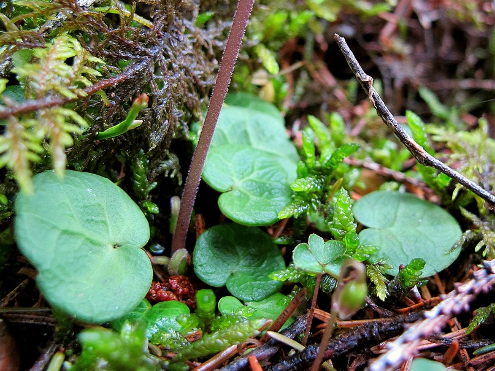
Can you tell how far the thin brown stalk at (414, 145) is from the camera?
9.6 centimetres.
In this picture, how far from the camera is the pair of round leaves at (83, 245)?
8.3 centimetres.
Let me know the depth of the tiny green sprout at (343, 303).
7.6 centimetres.
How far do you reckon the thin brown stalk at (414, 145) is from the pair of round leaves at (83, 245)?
5.1 centimetres.
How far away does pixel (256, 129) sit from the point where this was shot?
11.8 centimetres.
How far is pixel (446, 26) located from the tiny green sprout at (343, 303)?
10.1 centimetres.
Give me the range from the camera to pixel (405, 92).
15.6 centimetres.
